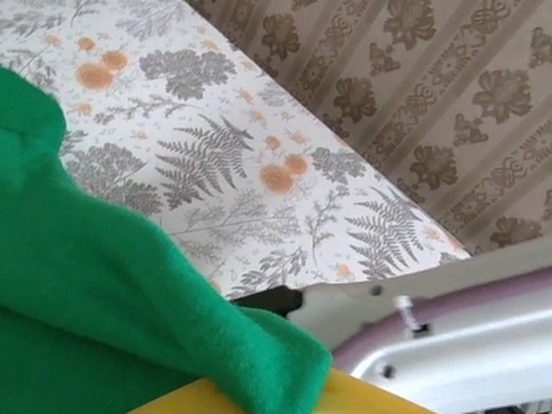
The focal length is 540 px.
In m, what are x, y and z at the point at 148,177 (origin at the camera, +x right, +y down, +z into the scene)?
(-0.133, -0.031, 0.558)

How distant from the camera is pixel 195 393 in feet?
0.26

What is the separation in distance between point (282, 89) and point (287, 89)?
0.247 ft

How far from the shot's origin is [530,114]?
0.62 metres

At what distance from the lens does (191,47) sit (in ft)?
2.31

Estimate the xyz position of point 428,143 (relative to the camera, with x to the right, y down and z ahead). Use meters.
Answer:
(0.200, -0.083, 0.711)

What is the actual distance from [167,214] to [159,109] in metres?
0.15

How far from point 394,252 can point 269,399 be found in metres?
0.58

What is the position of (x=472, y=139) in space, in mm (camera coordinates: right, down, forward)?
(243, -84, 672)

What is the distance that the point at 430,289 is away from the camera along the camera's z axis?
0.22 meters

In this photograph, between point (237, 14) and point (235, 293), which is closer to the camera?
point (235, 293)

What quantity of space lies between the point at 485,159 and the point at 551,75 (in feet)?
0.42

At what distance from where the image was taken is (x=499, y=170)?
2.202ft

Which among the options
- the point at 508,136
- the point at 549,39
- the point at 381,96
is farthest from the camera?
the point at 381,96

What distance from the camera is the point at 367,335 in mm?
223

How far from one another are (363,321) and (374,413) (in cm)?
15.9

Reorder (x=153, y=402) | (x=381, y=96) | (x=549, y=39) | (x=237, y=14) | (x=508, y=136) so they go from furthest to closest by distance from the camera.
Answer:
1. (x=237, y=14)
2. (x=381, y=96)
3. (x=508, y=136)
4. (x=549, y=39)
5. (x=153, y=402)

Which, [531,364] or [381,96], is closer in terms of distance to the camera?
[531,364]

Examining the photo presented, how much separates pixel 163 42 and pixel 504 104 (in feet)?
1.39

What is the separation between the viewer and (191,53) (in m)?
0.70

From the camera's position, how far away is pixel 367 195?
2.212 ft

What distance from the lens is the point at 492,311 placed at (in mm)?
204

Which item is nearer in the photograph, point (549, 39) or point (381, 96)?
point (549, 39)
